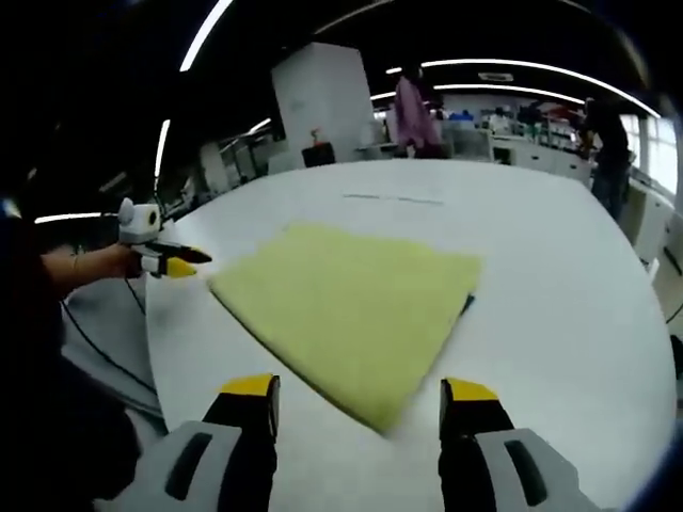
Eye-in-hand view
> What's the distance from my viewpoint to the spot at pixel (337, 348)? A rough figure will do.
0.19 meters.
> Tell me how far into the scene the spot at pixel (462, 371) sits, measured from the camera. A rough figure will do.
0.14 meters.
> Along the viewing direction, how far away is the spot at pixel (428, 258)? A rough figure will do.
0.27 meters.
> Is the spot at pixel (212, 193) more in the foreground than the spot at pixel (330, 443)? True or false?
False.
